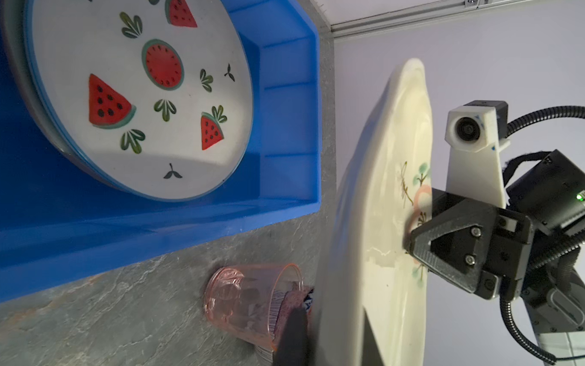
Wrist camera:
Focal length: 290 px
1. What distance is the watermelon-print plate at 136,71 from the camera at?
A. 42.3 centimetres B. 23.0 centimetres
B.
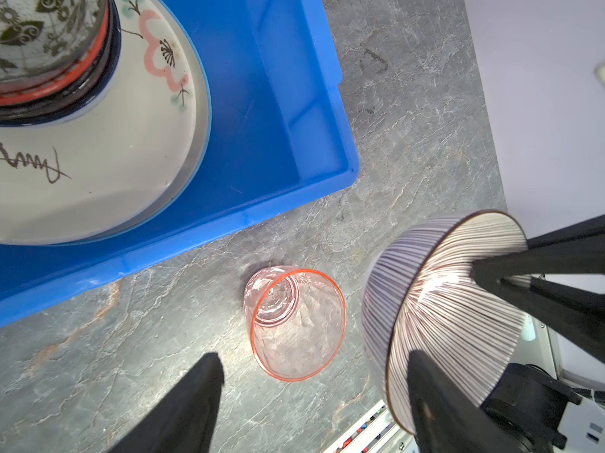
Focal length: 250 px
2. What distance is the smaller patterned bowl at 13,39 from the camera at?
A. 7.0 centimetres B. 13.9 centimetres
B.
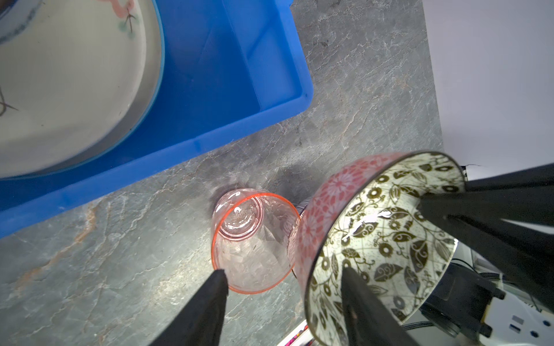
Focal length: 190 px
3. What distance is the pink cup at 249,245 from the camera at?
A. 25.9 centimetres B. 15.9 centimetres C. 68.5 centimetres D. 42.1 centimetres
A.
